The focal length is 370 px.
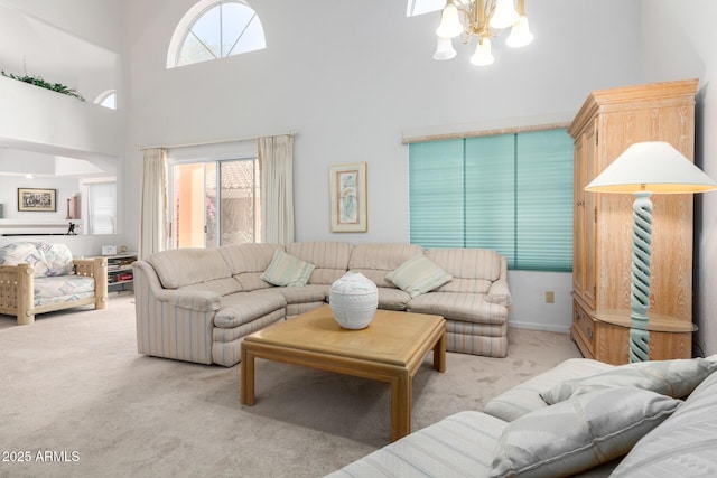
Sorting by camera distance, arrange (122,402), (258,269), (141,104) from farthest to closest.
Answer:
(141,104) > (258,269) > (122,402)

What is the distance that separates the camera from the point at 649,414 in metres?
0.79

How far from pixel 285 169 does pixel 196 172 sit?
181 centimetres

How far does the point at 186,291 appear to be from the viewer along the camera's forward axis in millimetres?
2941

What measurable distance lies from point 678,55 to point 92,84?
927cm

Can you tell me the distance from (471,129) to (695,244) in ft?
7.21

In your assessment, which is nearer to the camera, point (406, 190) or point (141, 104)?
point (406, 190)

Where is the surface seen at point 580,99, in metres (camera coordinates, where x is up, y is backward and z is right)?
(1.37, -3.58, 2.18)

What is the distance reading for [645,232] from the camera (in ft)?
6.40

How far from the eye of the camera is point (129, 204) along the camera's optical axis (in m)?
6.11

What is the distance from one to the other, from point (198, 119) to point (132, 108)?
147 centimetres

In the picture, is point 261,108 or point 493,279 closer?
point 493,279

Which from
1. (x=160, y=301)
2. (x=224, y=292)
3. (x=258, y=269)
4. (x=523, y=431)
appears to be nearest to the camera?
(x=523, y=431)

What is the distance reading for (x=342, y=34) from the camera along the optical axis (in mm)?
4512

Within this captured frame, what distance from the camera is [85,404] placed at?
2.21 m

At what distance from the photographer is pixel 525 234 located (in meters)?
3.86

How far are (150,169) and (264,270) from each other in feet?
9.82

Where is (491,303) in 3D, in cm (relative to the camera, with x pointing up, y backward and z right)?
(-55, -309, 112)

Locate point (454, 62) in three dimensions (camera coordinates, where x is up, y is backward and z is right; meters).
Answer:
(1.94, -4.00, 1.05)

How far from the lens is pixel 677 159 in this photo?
1.84m

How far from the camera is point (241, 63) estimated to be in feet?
16.9

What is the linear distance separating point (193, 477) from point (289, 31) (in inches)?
196

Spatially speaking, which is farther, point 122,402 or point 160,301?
point 160,301
